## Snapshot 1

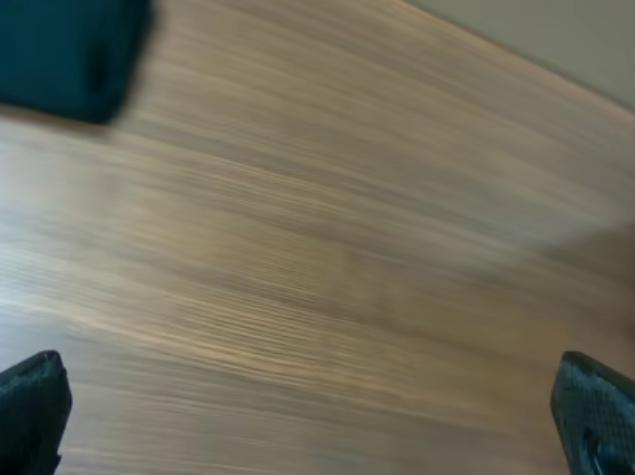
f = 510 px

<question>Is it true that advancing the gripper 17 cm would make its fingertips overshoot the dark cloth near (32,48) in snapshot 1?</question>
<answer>No.</answer>
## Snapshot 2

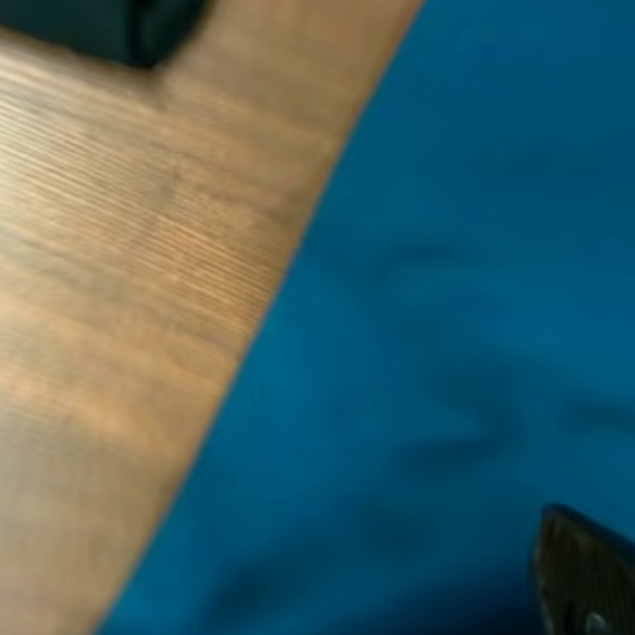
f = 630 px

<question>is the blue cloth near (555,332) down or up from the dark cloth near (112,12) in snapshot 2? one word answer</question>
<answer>Down.</answer>
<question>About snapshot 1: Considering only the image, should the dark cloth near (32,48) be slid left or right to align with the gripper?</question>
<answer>Right.</answer>
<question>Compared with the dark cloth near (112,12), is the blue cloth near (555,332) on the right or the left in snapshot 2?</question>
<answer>Right.</answer>
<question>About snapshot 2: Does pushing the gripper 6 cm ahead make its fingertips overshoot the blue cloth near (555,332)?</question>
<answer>No.</answer>
